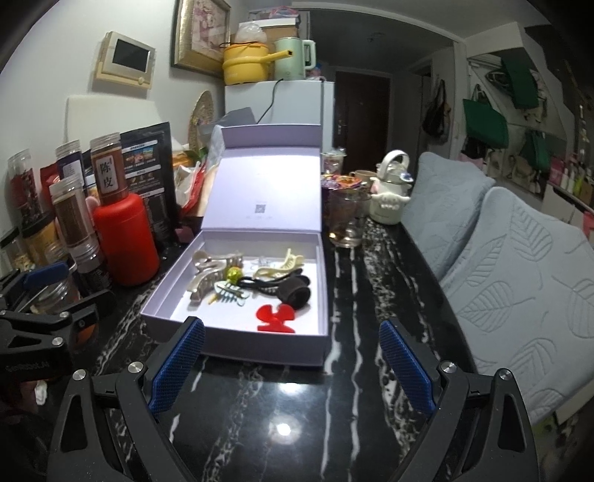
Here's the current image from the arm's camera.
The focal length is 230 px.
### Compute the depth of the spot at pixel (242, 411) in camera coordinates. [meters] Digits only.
0.191

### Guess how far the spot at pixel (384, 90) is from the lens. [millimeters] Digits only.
2783

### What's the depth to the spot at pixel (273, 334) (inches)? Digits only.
8.5

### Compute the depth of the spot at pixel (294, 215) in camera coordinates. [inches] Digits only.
16.1

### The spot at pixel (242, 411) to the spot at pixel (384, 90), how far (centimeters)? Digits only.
409.8

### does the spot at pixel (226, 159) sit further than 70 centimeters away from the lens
No.

